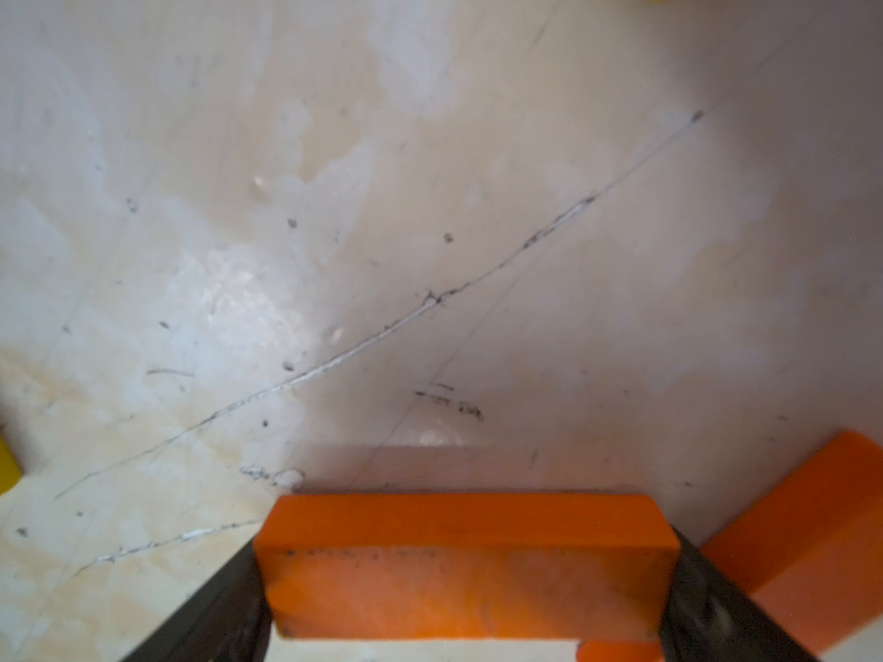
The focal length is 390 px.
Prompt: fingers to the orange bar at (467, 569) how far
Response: Distance is 1.6 centimeters.

